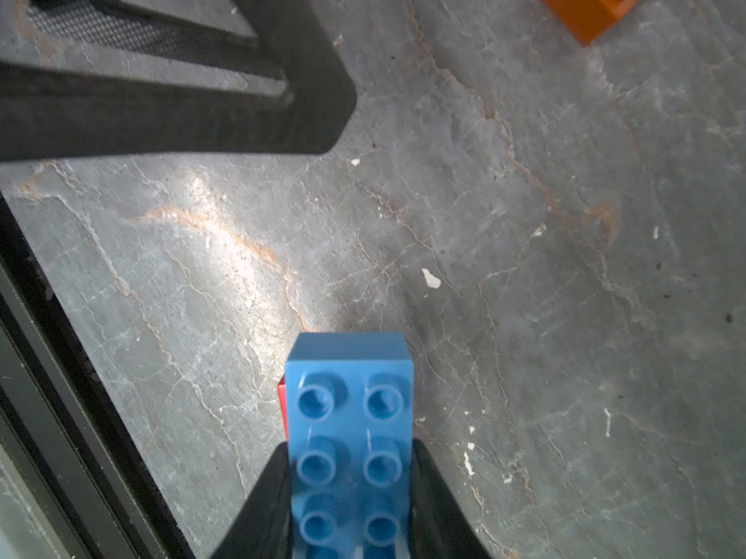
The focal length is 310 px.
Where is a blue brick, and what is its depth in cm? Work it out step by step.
Pixel: (349, 373)
Endpoints: (288, 445), (410, 445)
Size in pixels = 410 - 288 = 122 px
Actual size ≈ 3.1 cm
Distance from the camera = focal length × actual size / size in pixels = 310 × 3.1 / 122 = 7.9 cm
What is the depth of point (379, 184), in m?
0.149
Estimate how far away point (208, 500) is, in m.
0.184
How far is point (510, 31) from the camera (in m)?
0.136
